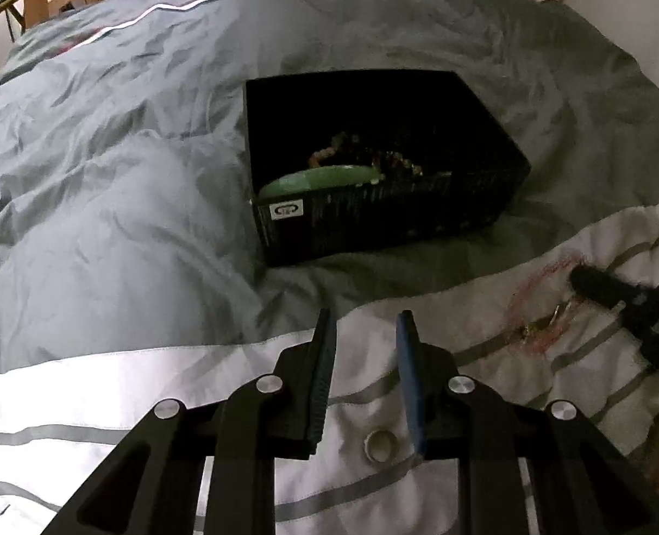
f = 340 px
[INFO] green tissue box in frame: no
[INFO] black box pixel: <399, 213>
[INFO] distance point <262, 14> to point <100, 165>: 28.9 cm
[INFO] point <237, 194> distance from point <599, 401>: 29.3 cm
